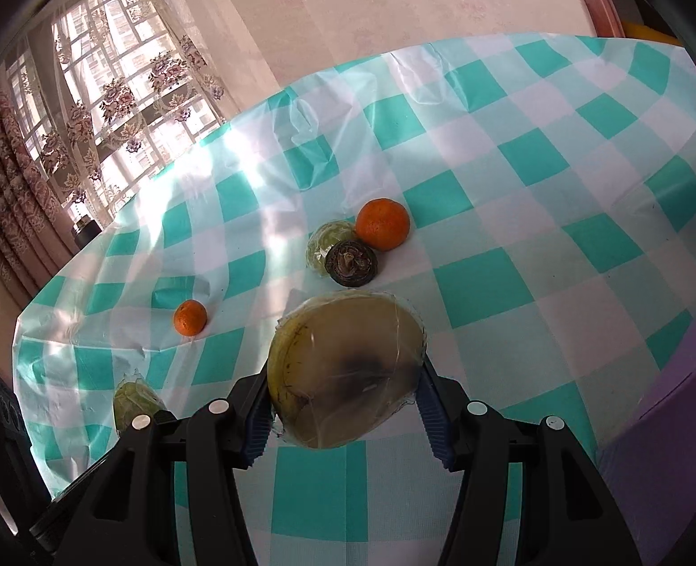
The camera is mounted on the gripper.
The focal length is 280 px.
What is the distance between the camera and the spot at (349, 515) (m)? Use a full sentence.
From where the picture was taken, the spot at (349, 515) is about 0.098 meters away.

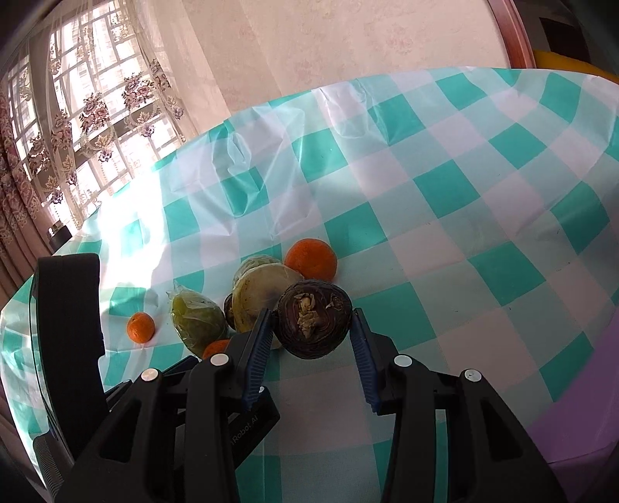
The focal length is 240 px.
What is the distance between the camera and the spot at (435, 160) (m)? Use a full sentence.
From where the picture was taken, the spot at (435, 160) is about 0.228 meters away.

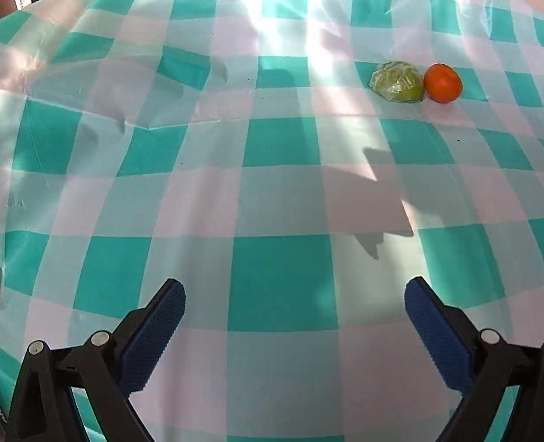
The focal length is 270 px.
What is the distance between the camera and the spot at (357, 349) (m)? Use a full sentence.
From where the picture was taken, the spot at (357, 349) is about 0.119 meters away.

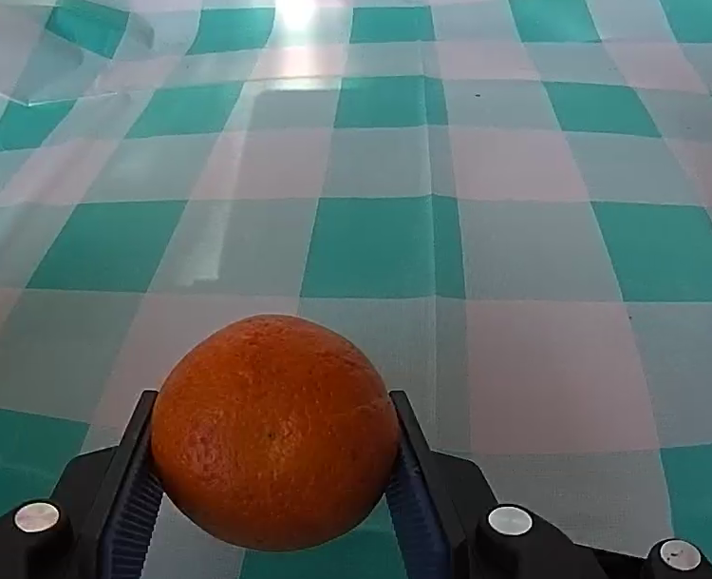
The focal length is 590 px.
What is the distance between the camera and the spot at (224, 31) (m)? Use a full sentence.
From where the picture was taken, the spot at (224, 31) is about 0.382 meters away.

